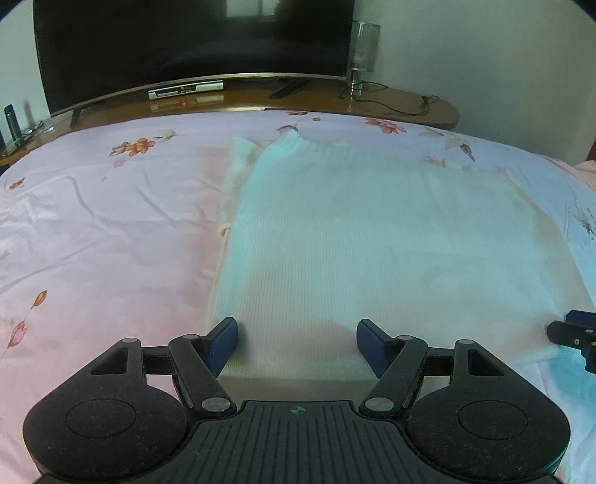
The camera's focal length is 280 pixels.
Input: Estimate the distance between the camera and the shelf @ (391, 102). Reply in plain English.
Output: It's about 800 millimetres away.
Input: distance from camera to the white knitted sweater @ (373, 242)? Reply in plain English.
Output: The depth is 220 millimetres.
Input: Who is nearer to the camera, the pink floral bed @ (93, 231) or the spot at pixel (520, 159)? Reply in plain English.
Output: The pink floral bed @ (93, 231) is nearer the lens.
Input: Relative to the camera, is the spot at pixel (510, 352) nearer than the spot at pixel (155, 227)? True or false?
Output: true
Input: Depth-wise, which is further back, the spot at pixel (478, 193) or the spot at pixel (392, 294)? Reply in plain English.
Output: The spot at pixel (478, 193), I'd say.
